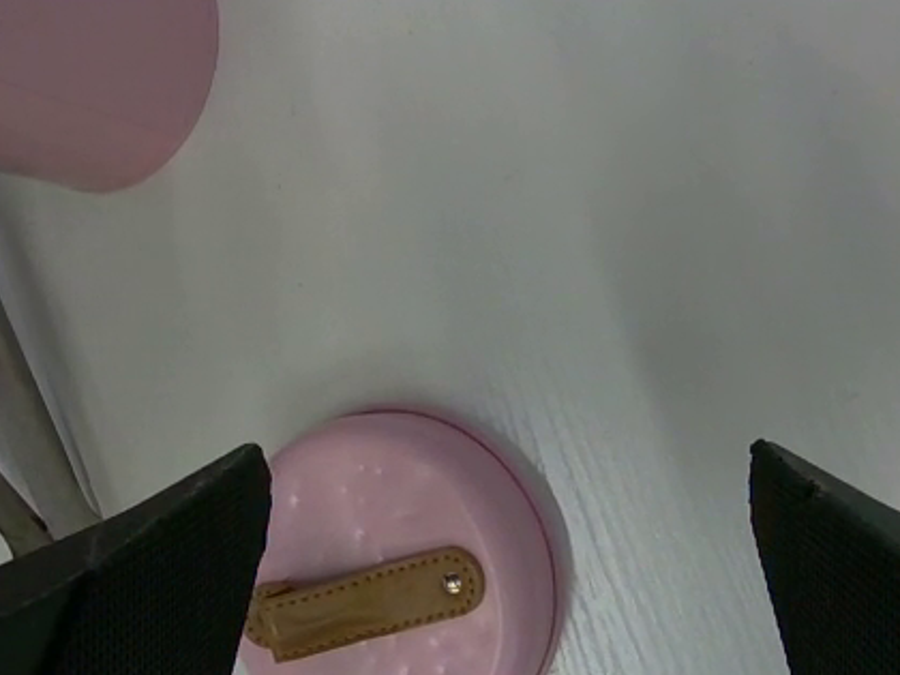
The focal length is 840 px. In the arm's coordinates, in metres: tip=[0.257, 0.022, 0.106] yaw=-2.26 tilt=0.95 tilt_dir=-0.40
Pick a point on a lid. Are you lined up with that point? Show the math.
Lid: at (401, 613)
Where the gripper would land if lowered straight down: (632, 428)
Error right in the picture ≈ -0.061 m
Error up in the picture ≈ -0.052 m
Picture right, in the arm's axes = (cos(yaw), sin(yaw)) = (cos(-2.26), sin(-2.26)) = (-0.636, -0.772)
Picture up, in the arm's axes = (-sin(yaw), cos(yaw)) = (0.772, -0.636)
Move = error right * picture right + error up * picture up = -0.061 * (-0.636, -0.772) + (-0.052) * (0.772, -0.636) = (-0.001, 0.080) m
Goal = tip + move = (0.257, 0.022) + (-0.001, 0.080) = (0.256, 0.102) m
Length of the move = sqrt((-0.001)^2 + 0.080^2) = 0.080 m
Lined up (within 0.02 m)? 0.080 >= 0.02, so no
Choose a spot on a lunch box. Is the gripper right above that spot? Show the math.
Lunch box: at (7, 24)
Where the gripper would land if lowered straight down: (632, 428)
Error right in the picture ≈ -0.153 m
Error up in the picture ≈ 0.111 m
Picture right, in the arm's axes = (cos(yaw), sin(yaw)) = (cos(-2.26), sin(-2.26)) = (-0.636, -0.772)
Picture up, in the arm's axes = (-sin(yaw), cos(yaw)) = (0.772, -0.636)
Move = error right * picture right + error up * picture up = -0.153 * (-0.636, -0.772) + 0.111 * (0.772, -0.636) = (0.183, 0.048) m
Goal = tip + move = (0.257, 0.022) + (0.183, 0.048) = (0.440, 0.070) m
Length of the move = sqrt(0.183^2 + 0.048^2) = 0.189 m
Lined up (within 0.02 m)? 0.189 >= 0.02, so no
